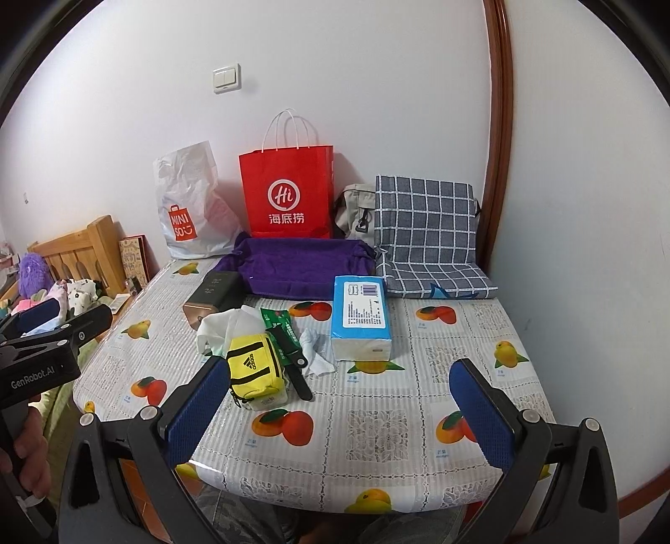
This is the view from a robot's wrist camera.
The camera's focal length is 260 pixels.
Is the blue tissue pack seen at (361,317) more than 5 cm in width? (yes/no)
yes
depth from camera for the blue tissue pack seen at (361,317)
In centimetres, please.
around 39.3 cm
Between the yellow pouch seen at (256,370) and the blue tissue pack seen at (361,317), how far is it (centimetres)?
around 17.6 cm
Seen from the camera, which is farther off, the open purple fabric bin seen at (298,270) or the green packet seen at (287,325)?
the open purple fabric bin
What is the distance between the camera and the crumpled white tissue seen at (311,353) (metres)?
around 0.395 m
